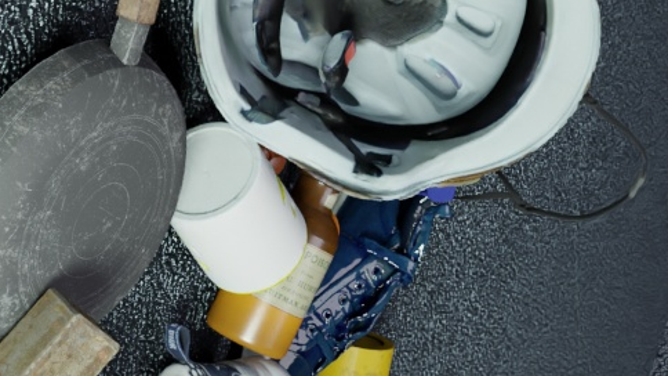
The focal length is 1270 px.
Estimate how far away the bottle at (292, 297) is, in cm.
97.5
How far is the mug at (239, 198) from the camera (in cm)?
89.2
